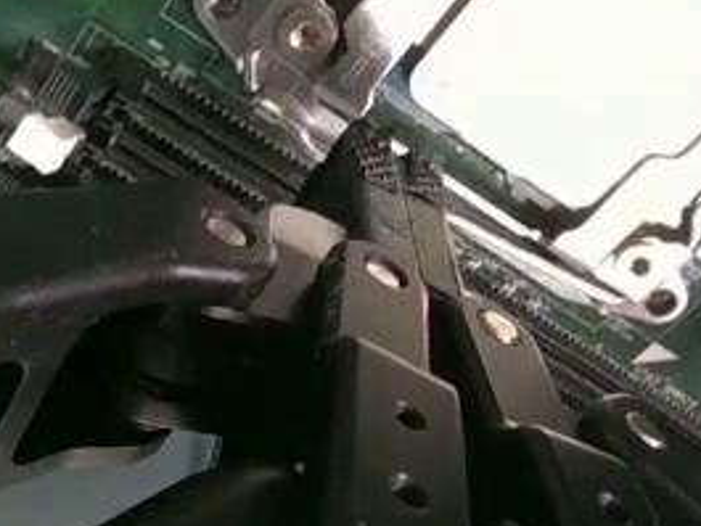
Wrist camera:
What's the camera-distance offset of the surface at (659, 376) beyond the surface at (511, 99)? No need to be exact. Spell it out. Four centimetres
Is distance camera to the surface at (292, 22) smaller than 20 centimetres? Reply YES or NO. YES
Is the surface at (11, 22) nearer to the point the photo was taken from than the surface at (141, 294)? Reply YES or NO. NO
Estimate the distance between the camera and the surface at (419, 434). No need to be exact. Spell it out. Nine centimetres
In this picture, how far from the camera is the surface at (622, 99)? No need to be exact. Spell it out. Sixteen centimetres
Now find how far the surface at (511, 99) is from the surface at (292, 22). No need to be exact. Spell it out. Four centimetres
